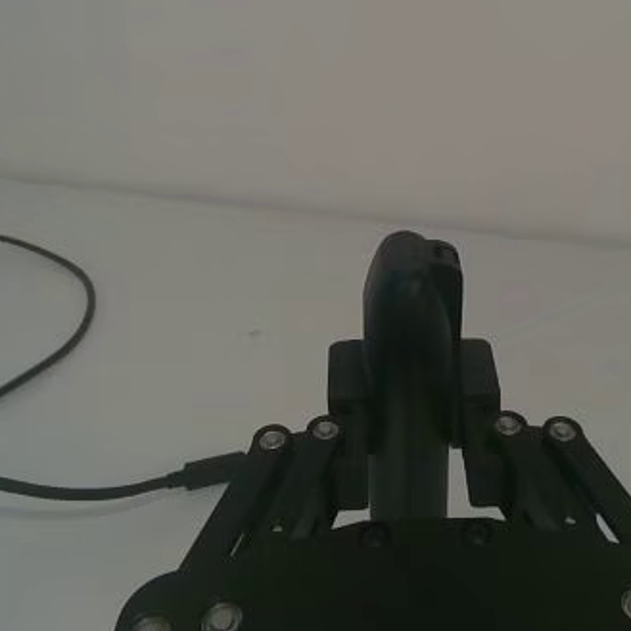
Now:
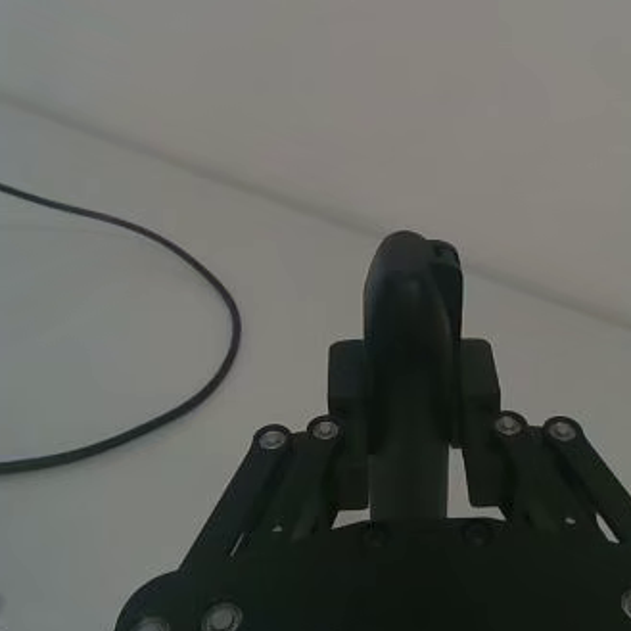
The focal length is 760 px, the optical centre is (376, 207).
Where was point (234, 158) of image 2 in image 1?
[64, 159]
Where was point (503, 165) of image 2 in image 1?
[299, 117]
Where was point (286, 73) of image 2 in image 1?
[96, 72]
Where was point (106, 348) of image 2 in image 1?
out of view
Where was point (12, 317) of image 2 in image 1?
out of view
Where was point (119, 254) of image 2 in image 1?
out of view
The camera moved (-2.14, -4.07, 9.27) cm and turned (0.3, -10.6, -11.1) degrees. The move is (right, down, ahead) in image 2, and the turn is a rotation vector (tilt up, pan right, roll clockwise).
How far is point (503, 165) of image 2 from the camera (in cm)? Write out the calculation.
Match in image 1: (299, 117)
Lens distortion: small
With the camera's turn undone = (299, 117) rotated by (-0.3, 10.6, 11.1) degrees = (458, 121)
Disparity in x = 458 − 503 = -45 px
Pixels from centre = 458 − 376 = 82 px
Depth = (focal length × move right − pixels from centre × move ahead) ÷ disparity = (760 × (-2.14) − 82 × 9.27) ÷ (-45) = (-1626.4 − 760.14) ÷ (-45) = -2386.54 ÷ (-45) = 53.0 cm
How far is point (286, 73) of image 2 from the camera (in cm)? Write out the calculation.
Match in image 1: (96, 72)
Lens distortion: small
With the camera's turn undone = (96, 72) rotated by (-0.3, 10.6, 11.1) degrees = (275, 46)
Disparity in y = 46 − 73 = -27 px
Pixels from centre = 46 − 207 = -161 px
Depth = (focal length × move down − pixels from centre × move ahead) ÷ disparity = (760 × (-4.07) − (-161) × 9.27) ÷ (-27) = (-3093.2 − (-1492.47)) ÷ (-27) = -1600.73 ÷ (-27) = 59.3 cm
